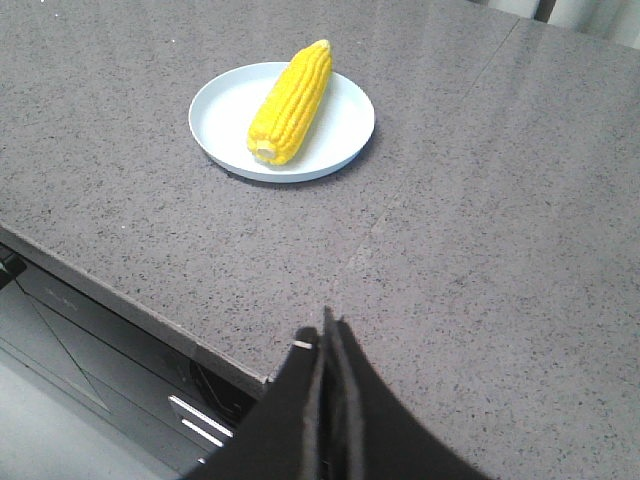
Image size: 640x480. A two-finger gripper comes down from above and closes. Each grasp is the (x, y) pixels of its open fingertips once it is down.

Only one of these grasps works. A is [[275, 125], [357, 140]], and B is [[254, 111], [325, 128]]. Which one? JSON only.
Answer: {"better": "B", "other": "finger_hits_object"}

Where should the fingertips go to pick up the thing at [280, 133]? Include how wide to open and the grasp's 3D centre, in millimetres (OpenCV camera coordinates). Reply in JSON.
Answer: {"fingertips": [[260, 95], [336, 115]], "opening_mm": 83, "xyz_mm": [-19, -125, 500]}

